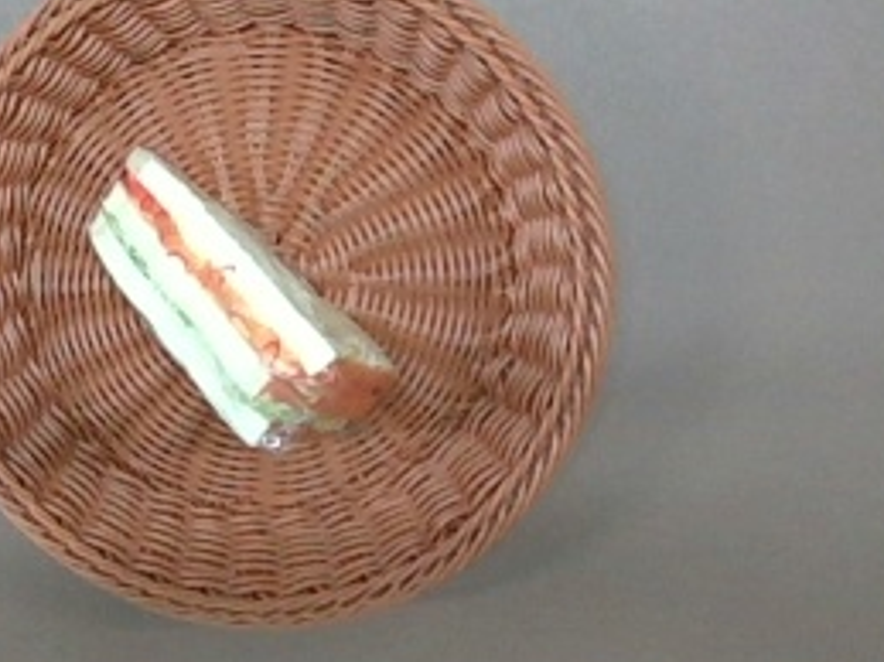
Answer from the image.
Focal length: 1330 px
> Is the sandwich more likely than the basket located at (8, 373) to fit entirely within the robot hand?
yes
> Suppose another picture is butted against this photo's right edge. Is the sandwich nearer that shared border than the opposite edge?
no
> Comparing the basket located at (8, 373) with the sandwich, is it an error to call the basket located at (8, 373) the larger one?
no
